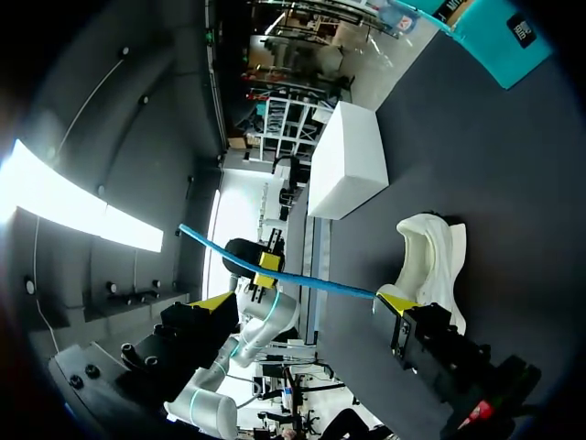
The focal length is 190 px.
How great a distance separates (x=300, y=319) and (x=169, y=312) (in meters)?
1.435

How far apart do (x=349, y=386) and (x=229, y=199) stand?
494.7 centimetres

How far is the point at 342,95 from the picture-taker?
281.3 centimetres

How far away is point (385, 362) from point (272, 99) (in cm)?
355.6

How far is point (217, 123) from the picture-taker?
3.881 m

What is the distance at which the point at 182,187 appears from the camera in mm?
4003

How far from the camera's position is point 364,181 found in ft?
1.584

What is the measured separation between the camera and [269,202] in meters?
4.530

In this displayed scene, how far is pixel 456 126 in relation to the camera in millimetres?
253

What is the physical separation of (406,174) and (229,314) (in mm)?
474

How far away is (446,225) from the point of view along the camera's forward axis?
0.252 meters

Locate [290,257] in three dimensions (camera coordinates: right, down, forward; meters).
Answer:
(-0.178, 0.350, 2.122)

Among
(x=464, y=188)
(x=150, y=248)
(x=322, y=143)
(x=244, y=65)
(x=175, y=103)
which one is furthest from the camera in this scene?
(x=244, y=65)

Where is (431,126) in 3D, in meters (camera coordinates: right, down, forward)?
(0.281, -0.222, 0.324)

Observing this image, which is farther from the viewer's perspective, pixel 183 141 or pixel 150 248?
pixel 183 141

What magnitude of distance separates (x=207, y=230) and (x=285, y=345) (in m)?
3.671

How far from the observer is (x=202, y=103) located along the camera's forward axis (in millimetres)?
2860

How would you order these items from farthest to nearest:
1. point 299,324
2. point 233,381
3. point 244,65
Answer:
1. point 233,381
2. point 244,65
3. point 299,324

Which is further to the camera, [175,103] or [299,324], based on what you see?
[175,103]

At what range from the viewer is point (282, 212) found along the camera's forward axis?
4.085m

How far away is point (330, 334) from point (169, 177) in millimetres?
4225

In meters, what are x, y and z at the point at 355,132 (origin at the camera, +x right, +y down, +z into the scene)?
(0.144, -0.274, 0.508)
